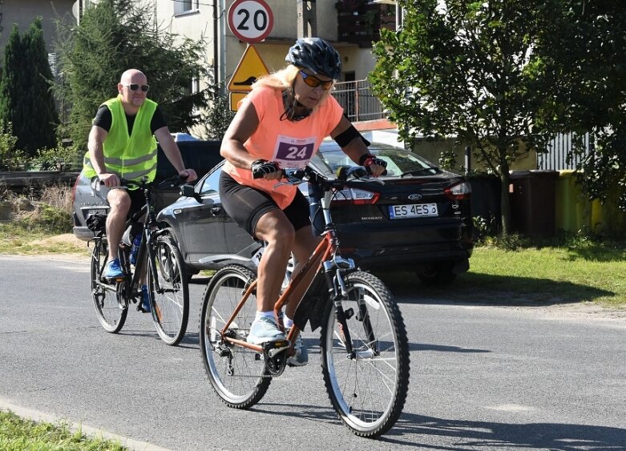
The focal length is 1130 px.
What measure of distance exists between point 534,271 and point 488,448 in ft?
26.1

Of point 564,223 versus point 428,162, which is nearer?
point 428,162

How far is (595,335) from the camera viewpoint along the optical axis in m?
8.54

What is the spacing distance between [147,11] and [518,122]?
1575 centimetres

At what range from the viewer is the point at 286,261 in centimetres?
556

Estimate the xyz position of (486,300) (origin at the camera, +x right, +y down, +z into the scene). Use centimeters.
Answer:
(170, 74, 1108)

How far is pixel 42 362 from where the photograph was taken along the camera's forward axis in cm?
748

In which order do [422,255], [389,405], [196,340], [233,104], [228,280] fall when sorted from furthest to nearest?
[233,104], [422,255], [196,340], [228,280], [389,405]

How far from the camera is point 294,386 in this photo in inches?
257

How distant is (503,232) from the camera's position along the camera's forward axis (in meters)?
15.4

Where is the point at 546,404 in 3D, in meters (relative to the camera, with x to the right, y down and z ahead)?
(1.22, 0.94, 5.92)

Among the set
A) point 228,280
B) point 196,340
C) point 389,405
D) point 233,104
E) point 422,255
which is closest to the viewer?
point 389,405

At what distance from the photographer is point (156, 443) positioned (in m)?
5.23

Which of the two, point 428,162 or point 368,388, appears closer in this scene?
point 368,388

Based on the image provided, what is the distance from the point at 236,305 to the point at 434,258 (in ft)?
16.7

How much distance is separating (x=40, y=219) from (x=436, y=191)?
12586mm

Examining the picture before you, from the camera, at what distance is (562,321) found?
9445mm

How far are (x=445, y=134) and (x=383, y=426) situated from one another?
10657 mm

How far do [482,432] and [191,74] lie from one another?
2501 centimetres

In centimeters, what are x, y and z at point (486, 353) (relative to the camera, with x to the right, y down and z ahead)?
(118, 87, 768)

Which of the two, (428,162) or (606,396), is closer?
(606,396)

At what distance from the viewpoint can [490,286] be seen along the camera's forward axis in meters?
12.0

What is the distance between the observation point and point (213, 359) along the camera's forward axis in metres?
6.27
